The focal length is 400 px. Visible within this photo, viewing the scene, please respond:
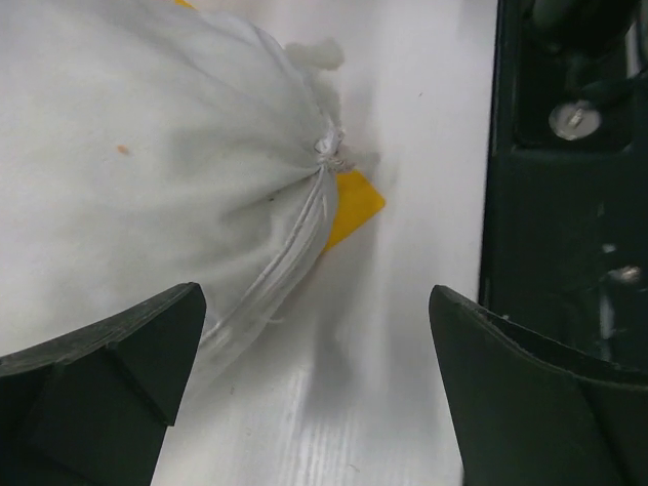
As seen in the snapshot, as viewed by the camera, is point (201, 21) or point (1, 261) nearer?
point (1, 261)

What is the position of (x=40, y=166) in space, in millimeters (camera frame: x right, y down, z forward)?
(-98, -26, 138)

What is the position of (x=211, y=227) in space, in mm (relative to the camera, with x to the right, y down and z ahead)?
(-45, -6, 161)

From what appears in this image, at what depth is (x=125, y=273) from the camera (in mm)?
150

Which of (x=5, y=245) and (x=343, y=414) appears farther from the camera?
(x=343, y=414)

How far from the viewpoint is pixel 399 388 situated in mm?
242

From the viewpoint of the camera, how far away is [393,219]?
277 mm

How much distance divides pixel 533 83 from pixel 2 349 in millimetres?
338

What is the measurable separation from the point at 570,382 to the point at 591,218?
0.230 meters

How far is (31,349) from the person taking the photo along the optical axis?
3.37 inches

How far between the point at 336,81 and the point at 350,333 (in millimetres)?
200

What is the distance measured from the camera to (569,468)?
0.065 metres

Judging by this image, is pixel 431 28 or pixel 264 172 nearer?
pixel 264 172

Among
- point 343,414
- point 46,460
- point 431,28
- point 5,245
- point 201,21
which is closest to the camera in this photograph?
point 46,460

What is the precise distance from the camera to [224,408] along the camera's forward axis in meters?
0.256

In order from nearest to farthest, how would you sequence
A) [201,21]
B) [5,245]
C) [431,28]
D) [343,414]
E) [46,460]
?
[46,460] → [5,245] → [201,21] → [343,414] → [431,28]

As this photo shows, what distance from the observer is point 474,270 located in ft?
0.839

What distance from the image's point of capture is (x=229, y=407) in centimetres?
25.6

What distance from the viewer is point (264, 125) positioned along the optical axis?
0.167 m

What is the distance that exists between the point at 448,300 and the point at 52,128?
0.146 meters

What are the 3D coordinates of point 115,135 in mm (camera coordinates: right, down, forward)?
(-75, -38, 144)

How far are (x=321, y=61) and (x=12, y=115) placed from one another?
24.8 cm

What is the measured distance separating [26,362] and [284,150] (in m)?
0.126
